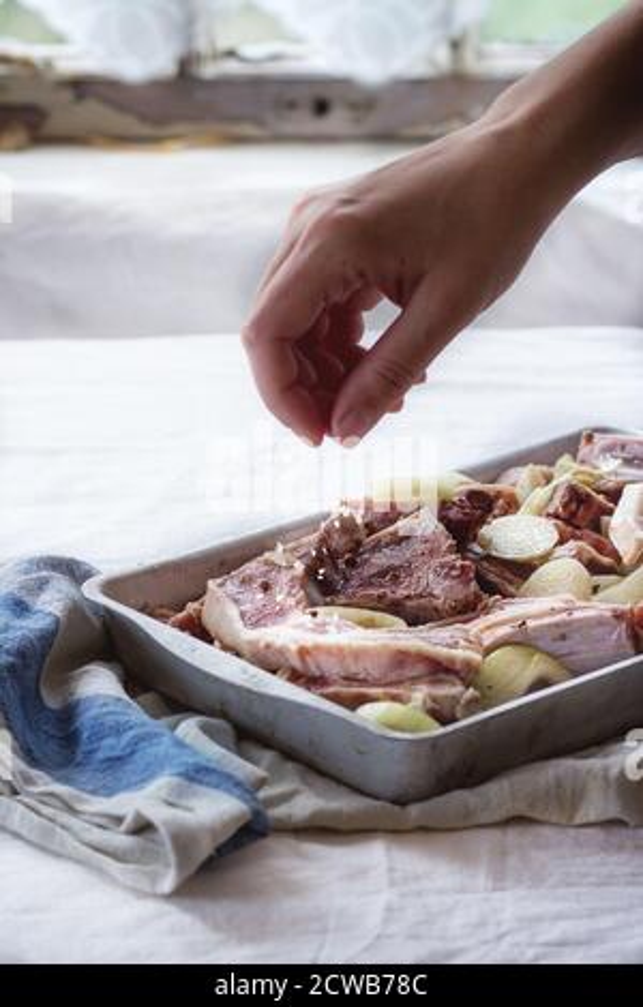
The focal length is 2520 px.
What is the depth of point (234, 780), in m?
1.290
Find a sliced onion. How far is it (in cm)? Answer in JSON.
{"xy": [517, 673], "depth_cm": 135.7}
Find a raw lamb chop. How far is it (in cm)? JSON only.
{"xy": [350, 652], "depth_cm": 134.3}
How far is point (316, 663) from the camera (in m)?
1.350
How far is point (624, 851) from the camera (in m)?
1.301
